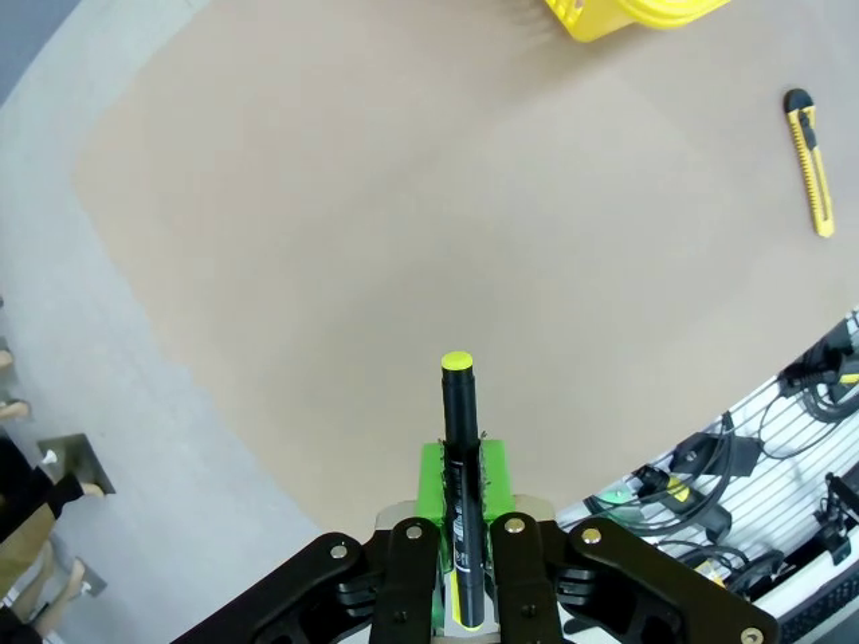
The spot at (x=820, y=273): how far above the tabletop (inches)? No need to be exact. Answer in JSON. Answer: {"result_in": 0}
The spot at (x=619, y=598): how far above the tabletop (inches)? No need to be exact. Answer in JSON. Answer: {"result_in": 12}
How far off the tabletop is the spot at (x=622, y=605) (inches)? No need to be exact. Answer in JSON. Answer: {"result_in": 13}
